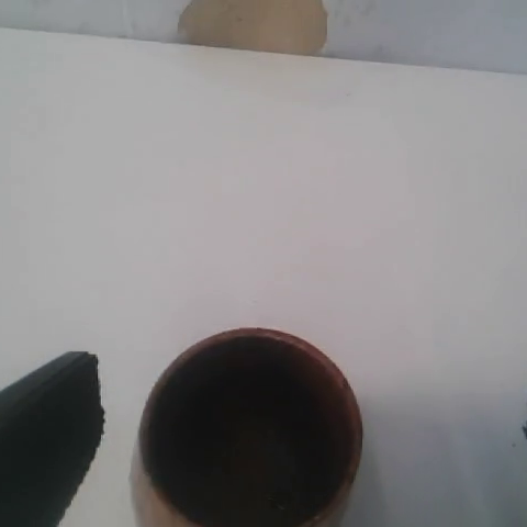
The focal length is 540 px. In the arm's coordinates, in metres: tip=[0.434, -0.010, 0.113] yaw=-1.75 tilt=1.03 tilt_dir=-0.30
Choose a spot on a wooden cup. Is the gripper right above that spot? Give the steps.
Wooden cup: at (248, 440)
Spot straight below the gripper: (250, 506)
Gap right in the picture ≈ -0.002 m
Gap up in the picture ≈ 0.024 m
Picture right, in the arm's axes = (cos(yaw), sin(yaw)) = (cos(-1.75), sin(-1.75)) = (-0.178, -0.984)
Picture up, in the arm's axes = (-sin(yaw), cos(yaw)) = (0.984, -0.178)
Move = gap right * picture right + gap up * picture up = -0.002 * (-0.178, -0.984) + 0.024 * (0.984, -0.178) = (0.024, -0.002) m
Goal = tip + move = (0.434, -0.010) + (0.024, -0.002) = (0.458, -0.012) m
Length of the move = sqrt(0.024^2 + (-0.002)^2) = 0.024 m
Lined up (within 0.02 m)? 0.024 >= 0.02, so no
